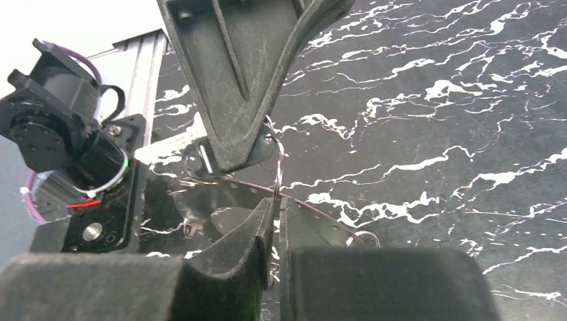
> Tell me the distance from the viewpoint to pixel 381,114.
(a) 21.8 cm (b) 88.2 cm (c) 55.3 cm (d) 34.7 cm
(d)
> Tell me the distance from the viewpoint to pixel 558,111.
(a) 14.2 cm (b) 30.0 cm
(b)
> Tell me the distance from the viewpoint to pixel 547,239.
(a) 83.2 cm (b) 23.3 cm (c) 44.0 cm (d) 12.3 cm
(b)
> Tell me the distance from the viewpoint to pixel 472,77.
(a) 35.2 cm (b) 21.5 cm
(a)
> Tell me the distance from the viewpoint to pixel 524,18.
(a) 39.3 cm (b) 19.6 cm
(a)
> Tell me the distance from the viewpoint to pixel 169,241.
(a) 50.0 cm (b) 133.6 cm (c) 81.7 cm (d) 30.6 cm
(d)
